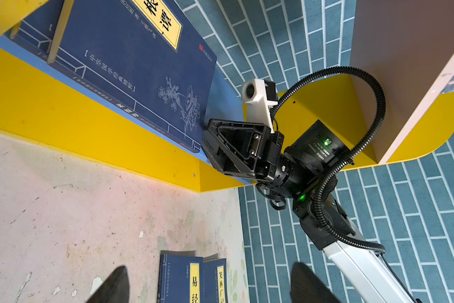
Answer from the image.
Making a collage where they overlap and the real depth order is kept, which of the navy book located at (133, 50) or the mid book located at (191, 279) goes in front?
the navy book
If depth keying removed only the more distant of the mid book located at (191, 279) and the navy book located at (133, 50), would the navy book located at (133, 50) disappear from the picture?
no
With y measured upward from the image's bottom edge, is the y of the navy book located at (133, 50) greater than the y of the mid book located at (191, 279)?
yes
